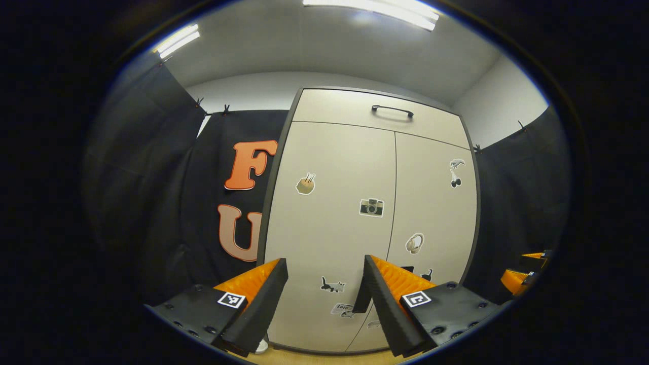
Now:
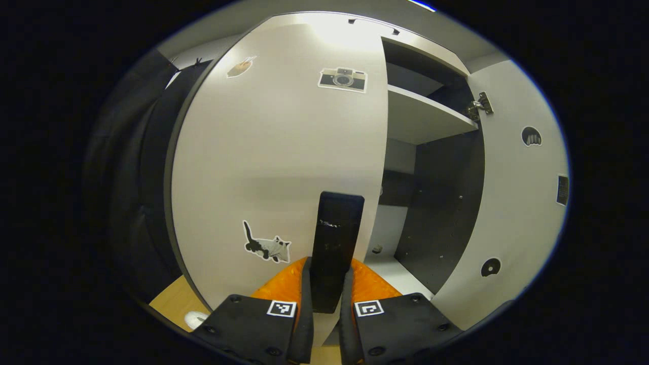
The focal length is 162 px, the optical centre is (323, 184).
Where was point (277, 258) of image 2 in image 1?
[337, 292]
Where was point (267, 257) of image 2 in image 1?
[332, 292]
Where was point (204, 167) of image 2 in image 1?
[296, 249]
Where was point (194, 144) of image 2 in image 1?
[287, 234]
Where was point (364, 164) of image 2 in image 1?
[382, 250]
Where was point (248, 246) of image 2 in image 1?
[322, 287]
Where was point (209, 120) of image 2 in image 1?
[296, 221]
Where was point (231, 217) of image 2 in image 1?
[314, 274]
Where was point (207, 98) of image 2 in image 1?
[288, 204]
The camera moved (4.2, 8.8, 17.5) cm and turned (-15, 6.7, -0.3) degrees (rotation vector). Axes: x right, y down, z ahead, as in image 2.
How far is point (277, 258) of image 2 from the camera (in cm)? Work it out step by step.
Match in image 1: (337, 292)
Lens distortion: too large to triangulate
Depth by eye ≈ 15.1 cm
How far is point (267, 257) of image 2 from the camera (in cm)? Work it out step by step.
Match in image 1: (332, 292)
Lens distortion: too large to triangulate
Depth by eye ≈ 15.1 cm
